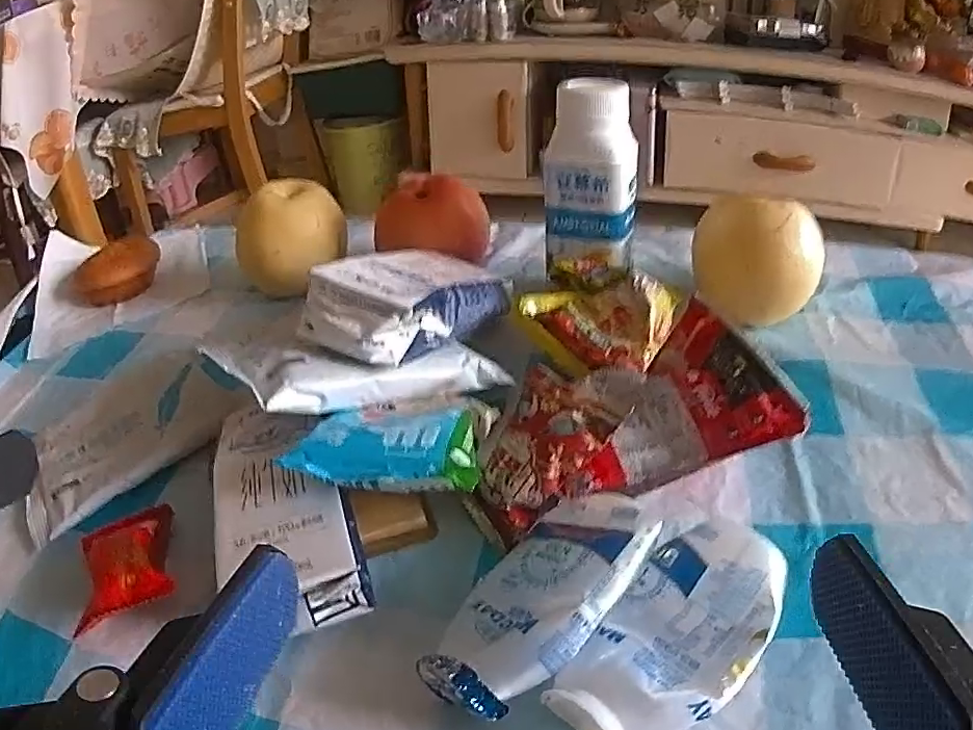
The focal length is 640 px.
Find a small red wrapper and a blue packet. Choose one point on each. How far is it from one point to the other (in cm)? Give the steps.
Small red wrapper: at (125, 554), depth ≈ 20.9 cm
Blue packet: at (391, 446), depth ≈ 22.9 cm
Offset across the image ≈ 12.4 cm
Depth offset = 22.9 − 20.9 = 2.0 cm
Total distance = √(offset across the image² + depth offset²) = √(12.4² + 2.0²) = 12.6 cm
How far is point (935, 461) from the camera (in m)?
0.28
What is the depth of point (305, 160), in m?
1.66
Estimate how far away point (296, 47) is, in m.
1.45
